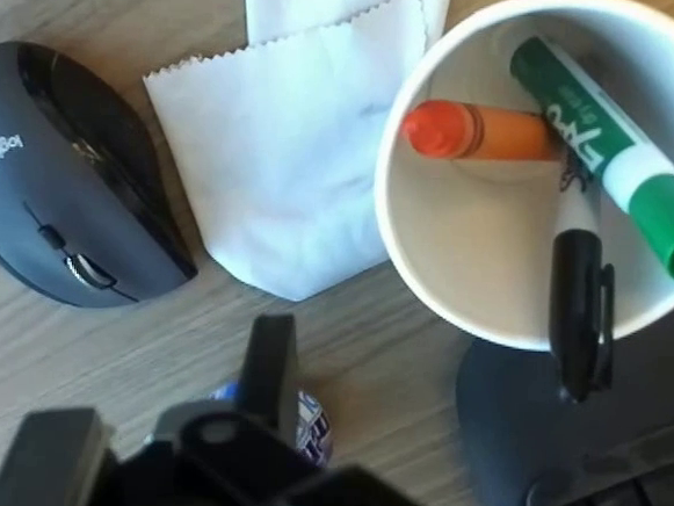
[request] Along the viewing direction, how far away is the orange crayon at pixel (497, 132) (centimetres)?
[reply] 22.8 centimeters
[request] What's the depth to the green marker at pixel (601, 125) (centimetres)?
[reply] 22.9 centimeters
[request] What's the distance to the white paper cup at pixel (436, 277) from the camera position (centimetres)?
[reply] 22.8 centimeters
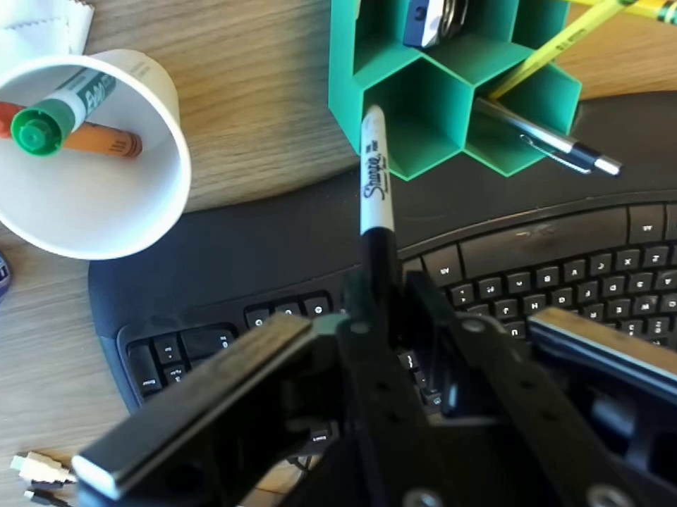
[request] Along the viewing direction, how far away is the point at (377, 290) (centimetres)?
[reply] 15.8 centimeters
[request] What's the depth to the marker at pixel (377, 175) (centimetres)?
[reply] 19.7 centimeters
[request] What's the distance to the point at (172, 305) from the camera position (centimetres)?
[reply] 33.8 centimeters
